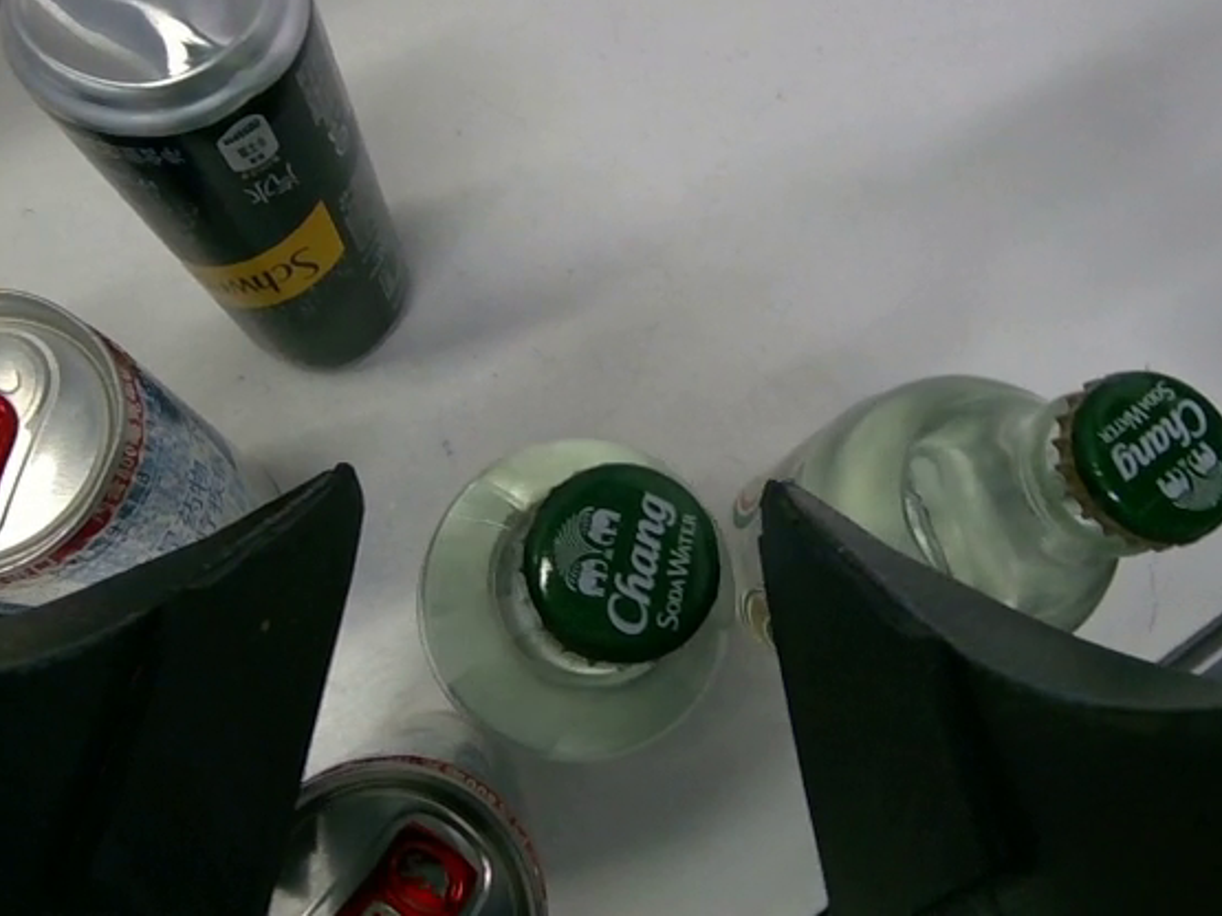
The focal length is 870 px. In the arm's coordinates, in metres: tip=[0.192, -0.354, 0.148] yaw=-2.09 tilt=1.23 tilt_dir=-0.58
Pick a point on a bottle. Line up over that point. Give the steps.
Bottle: at (617, 564)
Going straight down, the gripper lands at: (557, 495)
Error right in the picture ≈ 0.004 m
Error up in the picture ≈ -0.017 m
Picture right, in the arm's axes = (cos(yaw), sin(yaw)) = (cos(-2.09), sin(-2.09)) = (-0.496, -0.868)
Picture up, in the arm's axes = (-sin(yaw), cos(yaw)) = (0.868, -0.496)
Move = error right × picture right + error up × picture up = 0.004 × (-0.496, -0.868) + (-0.017) × (0.868, -0.496) = (-0.017, 0.005) m
Goal = tip + move = (0.192, -0.354) + (-0.017, 0.005) = (0.175, -0.349) m
Length of the move = √((-0.017)² + 0.005²) = 0.018 m
Lined up to begin with (within 0.02 m)? 0.018 < 0.02, so yes
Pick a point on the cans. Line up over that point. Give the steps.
Cans: at (223, 104)
Going straight down, the gripper lands at: (557, 495)
Error right in the picture ≈ -0.064 m
Error up in the picture ≈ 0.067 m
Picture right, in the arm's axes = (cos(yaw), sin(yaw)) = (cos(-2.09), sin(-2.09)) = (-0.496, -0.868)
Picture up, in the arm's axes = (-sin(yaw), cos(yaw)) = (0.868, -0.496)
Move = error right × picture right + error up × picture up = -0.064 × (-0.496, -0.868) + 0.067 × (0.868, -0.496) = (0.090, 0.022) m
Goal = tip + move = (0.192, -0.354) + (0.090, 0.022) = (0.282, -0.332) m
Length of the move = √(0.090² + 0.022²) = 0.093 m
Lined up to begin with (within 0.02 m)? 0.093 ≥ 0.02, so no
